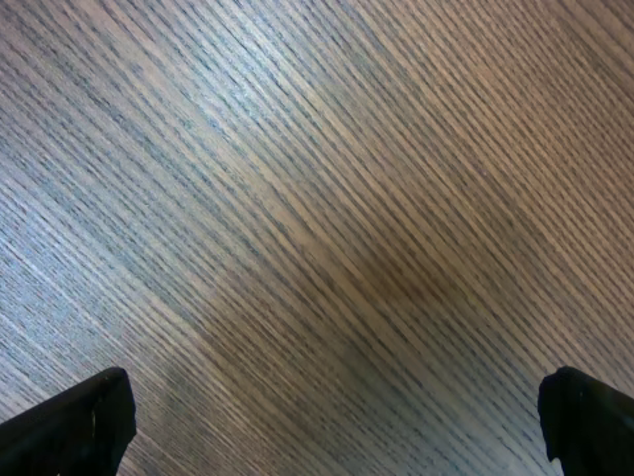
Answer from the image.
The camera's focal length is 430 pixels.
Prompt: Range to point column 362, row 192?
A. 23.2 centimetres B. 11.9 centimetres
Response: B

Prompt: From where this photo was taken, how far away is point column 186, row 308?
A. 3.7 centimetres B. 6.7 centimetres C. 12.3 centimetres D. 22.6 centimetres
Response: C

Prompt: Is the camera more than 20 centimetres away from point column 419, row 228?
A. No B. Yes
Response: A

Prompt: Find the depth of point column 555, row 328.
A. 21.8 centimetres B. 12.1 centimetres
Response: B

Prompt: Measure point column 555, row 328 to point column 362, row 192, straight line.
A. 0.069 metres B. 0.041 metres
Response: A

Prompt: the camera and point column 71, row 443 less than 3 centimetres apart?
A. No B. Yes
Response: A

